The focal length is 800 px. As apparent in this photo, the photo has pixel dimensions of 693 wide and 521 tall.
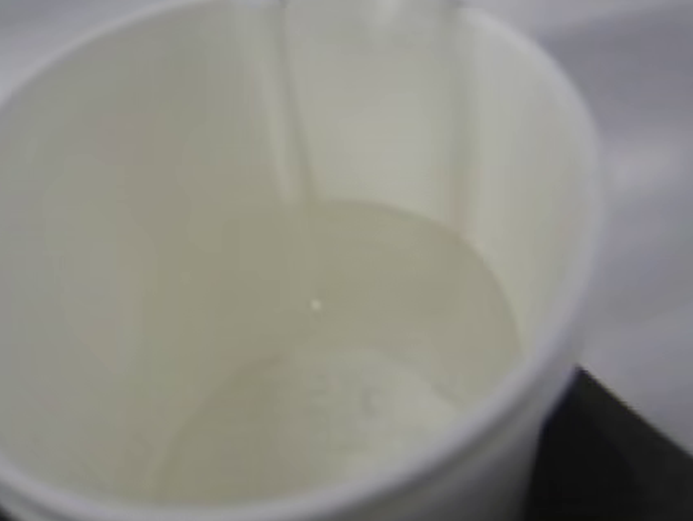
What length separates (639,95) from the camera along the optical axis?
0.278 metres

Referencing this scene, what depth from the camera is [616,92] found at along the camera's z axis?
0.920ft

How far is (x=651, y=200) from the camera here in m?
0.249

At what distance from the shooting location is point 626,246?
0.239 meters

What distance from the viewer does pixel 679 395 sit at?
20.9 centimetres

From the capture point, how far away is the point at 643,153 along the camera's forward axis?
261mm

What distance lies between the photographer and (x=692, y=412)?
206mm
